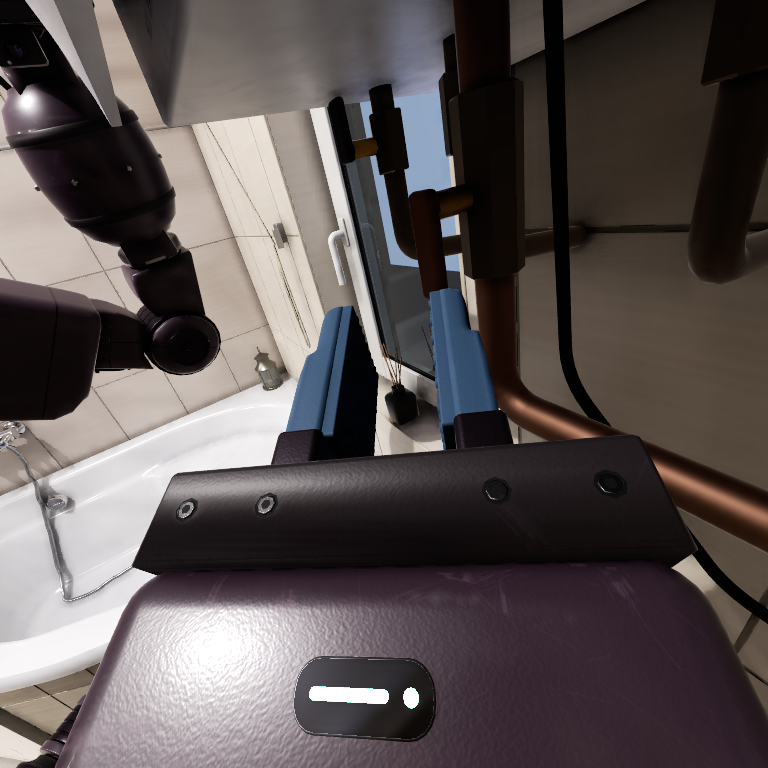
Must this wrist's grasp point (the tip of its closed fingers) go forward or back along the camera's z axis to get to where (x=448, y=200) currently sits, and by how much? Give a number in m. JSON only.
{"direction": "forward", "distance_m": 0.027}

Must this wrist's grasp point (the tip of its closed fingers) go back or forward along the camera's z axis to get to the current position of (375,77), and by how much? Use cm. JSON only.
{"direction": "forward", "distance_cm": 10.5}

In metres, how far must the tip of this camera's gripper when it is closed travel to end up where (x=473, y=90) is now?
0.11

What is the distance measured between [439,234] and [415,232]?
0.043ft

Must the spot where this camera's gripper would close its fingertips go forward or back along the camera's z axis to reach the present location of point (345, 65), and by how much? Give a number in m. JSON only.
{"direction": "forward", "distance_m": 0.069}

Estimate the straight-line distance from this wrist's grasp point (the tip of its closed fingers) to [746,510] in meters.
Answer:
0.14

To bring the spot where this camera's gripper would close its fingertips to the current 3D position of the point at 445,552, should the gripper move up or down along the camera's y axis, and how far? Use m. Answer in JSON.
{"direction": "down", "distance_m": 0.043}

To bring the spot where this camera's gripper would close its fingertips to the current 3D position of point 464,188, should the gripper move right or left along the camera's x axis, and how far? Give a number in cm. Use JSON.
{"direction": "right", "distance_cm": 3.1}

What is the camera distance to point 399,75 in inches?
9.58

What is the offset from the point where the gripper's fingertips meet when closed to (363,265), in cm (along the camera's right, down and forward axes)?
(-5.7, -27.7, 74.1)

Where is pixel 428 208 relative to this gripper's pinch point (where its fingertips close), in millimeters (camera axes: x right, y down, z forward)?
(13, -59, 22)

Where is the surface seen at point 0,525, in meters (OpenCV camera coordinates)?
(-1.485, 0.548, 1.362)

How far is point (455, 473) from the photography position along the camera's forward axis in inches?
2.52

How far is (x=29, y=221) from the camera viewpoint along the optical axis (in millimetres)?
1202

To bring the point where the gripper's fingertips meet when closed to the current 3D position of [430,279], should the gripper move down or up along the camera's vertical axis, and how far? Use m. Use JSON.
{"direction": "up", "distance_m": 0.034}

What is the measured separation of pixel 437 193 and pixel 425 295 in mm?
46

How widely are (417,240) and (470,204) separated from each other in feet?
0.10

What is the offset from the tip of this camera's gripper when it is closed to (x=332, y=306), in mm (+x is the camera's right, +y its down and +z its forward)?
(-149, -198, 842)

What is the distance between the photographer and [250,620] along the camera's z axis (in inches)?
2.16

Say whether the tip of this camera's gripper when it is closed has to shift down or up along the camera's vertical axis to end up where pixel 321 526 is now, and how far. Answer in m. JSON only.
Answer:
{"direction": "down", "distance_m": 0.042}
